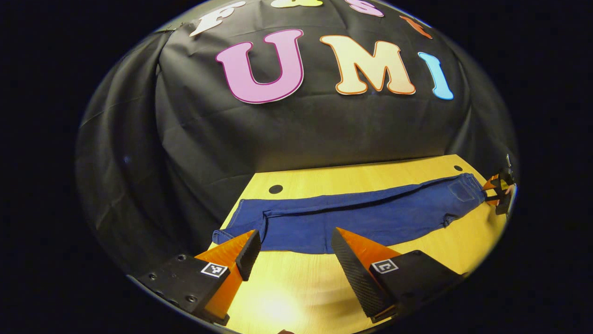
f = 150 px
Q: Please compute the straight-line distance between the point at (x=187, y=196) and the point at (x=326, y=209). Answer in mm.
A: That's roughly 641 mm.
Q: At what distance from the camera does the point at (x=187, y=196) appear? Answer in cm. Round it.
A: Estimated at 57 cm.
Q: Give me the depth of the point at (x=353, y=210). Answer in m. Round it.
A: About 0.36 m from the camera.
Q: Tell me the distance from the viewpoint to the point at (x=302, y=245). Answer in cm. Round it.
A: 29 cm, roughly.
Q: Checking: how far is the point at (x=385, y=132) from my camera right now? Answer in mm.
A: I'd say 462 mm.
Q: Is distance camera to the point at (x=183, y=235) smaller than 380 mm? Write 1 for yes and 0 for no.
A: 0
